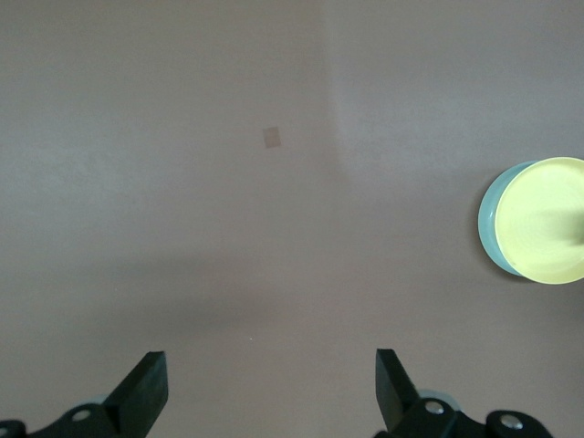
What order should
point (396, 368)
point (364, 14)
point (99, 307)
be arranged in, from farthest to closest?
1. point (99, 307)
2. point (364, 14)
3. point (396, 368)

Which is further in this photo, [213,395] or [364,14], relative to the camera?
[213,395]

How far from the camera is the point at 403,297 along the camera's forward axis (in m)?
0.556

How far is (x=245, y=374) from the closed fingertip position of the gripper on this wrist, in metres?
0.448

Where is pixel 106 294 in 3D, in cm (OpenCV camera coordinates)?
(-30.0, 11.3, 55.8)

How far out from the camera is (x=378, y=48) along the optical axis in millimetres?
522

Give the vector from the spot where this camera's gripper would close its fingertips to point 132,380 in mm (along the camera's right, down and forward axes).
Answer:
(-47, -7, -40)

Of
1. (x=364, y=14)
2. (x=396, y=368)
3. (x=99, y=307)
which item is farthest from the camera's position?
(x=99, y=307)

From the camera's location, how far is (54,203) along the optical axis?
0.546 m

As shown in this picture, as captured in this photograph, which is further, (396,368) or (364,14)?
(364,14)

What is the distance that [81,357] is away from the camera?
56.8 centimetres

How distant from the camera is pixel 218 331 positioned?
56.2 centimetres

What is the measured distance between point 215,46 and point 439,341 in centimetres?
57.2

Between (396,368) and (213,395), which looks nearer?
(396,368)

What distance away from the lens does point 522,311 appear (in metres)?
0.557

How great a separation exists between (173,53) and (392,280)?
481mm

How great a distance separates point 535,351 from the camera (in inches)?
22.13

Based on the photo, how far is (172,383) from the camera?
22.46 inches

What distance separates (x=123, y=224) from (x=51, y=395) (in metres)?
0.311

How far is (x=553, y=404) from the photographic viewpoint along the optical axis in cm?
56.9

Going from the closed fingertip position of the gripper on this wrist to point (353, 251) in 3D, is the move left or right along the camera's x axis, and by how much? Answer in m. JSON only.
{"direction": "right", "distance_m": 0.101}

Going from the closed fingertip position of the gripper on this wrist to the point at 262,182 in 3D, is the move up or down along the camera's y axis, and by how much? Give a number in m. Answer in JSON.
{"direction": "up", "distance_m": 0.125}

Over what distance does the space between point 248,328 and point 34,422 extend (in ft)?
1.281

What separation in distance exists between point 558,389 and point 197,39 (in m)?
0.788

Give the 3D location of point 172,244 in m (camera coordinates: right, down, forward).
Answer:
(-0.191, 0.033, 0.550)

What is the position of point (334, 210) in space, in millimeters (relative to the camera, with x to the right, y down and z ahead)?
(61, -19, 544)

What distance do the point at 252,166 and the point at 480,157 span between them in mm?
348
